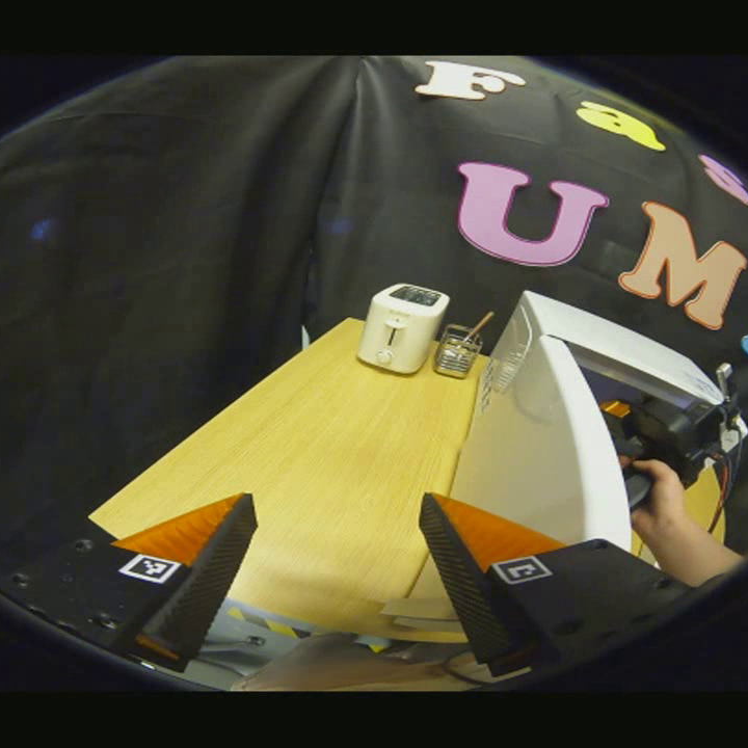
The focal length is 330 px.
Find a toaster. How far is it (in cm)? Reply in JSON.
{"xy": [402, 327], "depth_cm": 54.4}
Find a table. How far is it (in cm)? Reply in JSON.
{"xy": [311, 468], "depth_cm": 38.7}
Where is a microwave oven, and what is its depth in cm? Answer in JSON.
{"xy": [560, 416], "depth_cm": 19.2}
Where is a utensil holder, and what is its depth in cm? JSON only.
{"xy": [457, 351], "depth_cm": 64.3}
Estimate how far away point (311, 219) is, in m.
0.665
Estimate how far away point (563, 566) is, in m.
0.063
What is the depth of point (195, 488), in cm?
32.7
